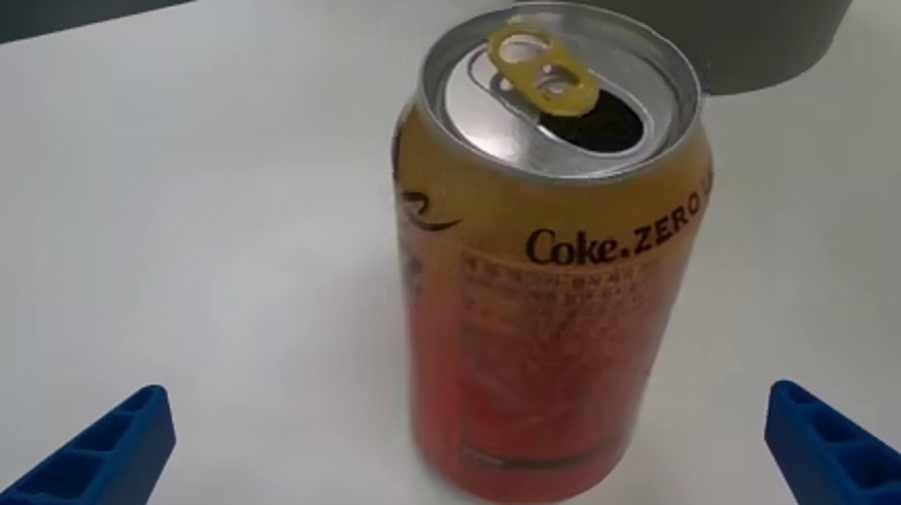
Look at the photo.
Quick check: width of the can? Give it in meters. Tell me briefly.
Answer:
0.058 meters or so.
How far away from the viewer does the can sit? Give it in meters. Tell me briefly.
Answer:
It's 0.140 meters away.
